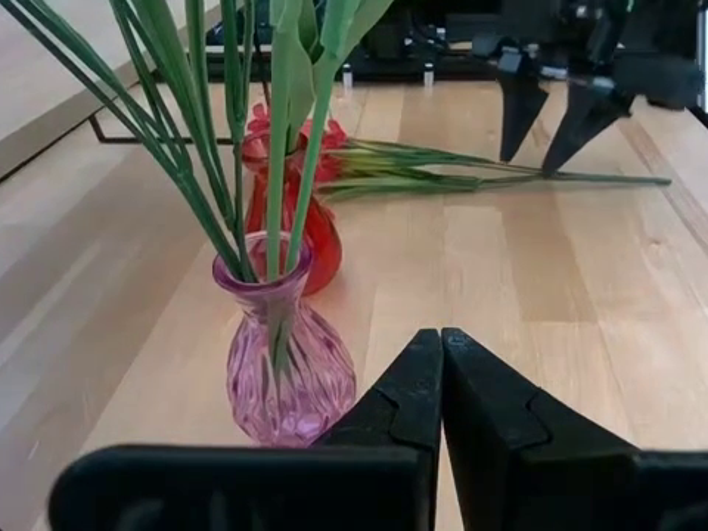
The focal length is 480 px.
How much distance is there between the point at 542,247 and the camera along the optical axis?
355mm

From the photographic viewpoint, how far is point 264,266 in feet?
0.600

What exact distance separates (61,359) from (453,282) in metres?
0.258

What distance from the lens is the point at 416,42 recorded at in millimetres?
637

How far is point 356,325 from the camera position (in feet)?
1.016

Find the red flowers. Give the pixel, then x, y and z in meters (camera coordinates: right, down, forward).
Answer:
[497, 165], at (0.137, -0.095, 0.447)

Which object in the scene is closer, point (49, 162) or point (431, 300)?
point (431, 300)

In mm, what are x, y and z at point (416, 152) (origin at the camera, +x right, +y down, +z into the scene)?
(58, -103, 437)

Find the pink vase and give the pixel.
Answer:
[282, 351]

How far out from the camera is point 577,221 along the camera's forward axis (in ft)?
1.236

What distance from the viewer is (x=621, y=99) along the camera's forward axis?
0.349m

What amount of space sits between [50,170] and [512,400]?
0.565 m

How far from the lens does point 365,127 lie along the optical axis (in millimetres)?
537

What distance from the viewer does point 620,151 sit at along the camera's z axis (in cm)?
46.3

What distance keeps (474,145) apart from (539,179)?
0.286ft

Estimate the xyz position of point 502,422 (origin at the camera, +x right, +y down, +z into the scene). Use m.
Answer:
(0.020, 0.021, 0.063)

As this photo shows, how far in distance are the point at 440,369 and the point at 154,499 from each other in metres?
0.055

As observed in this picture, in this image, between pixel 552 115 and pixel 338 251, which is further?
pixel 552 115
